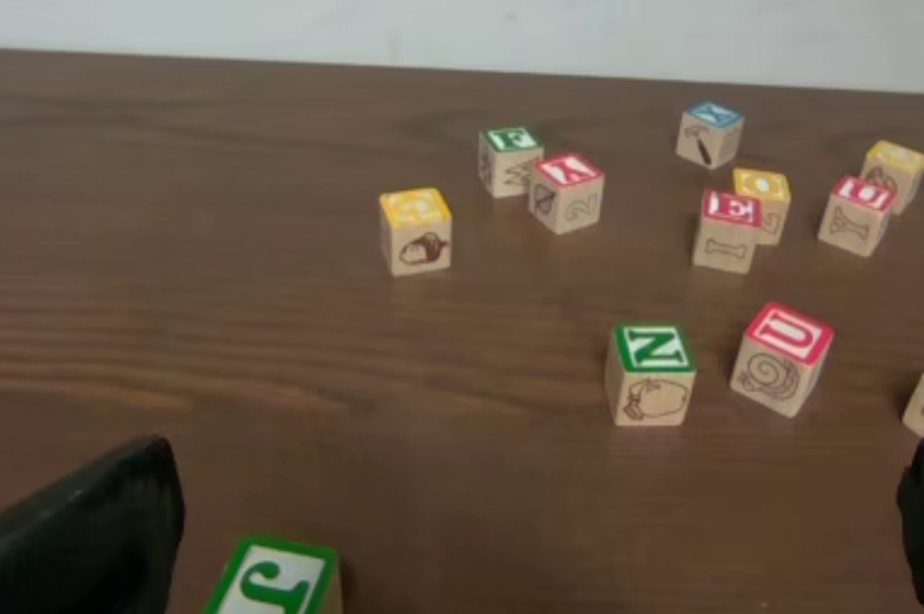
<question>Does the robot need to move its hand up or down, as its camera sees things, to point at the block at 279,586?</question>
<answer>down</answer>
